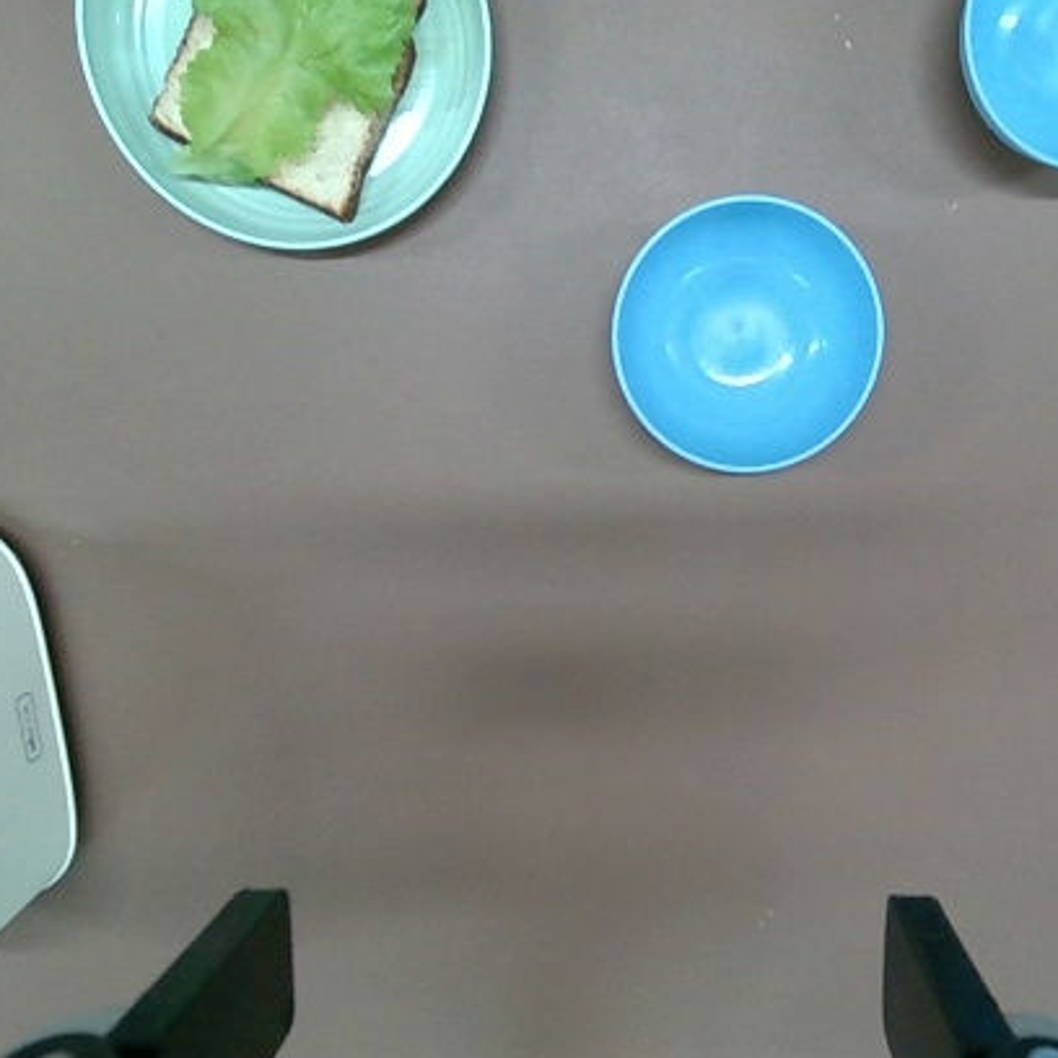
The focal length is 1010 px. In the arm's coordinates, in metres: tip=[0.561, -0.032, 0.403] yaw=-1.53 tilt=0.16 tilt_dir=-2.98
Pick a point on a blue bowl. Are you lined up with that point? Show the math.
Blue bowl: at (748, 317)
Where the gripper would land: (621, 470)
Offset right in the picture: about 0.070 m
Offset up in the picture: about 0.082 m
Picture right, in the arm's axes = (cos(yaw), sin(yaw)) = (cos(-1.53), sin(-1.53)) = (0.041, -0.999)
Picture up, in the arm's axes = (-sin(yaw), cos(yaw)) = (0.999, 0.041)
Move = offset right * picture right + offset up * picture up = 0.070 * (0.041, -0.999) + 0.082 * (0.999, 0.041) = (0.085, -0.067) m
Goal = tip + move = (0.561, -0.032) + (0.085, -0.067) = (0.646, -0.099) m
Distance to move = sqrt(0.085^2 + (-0.067)^2) = 0.108 m
Lined up (within 0.02 m)? 0.108 >= 0.02, so no
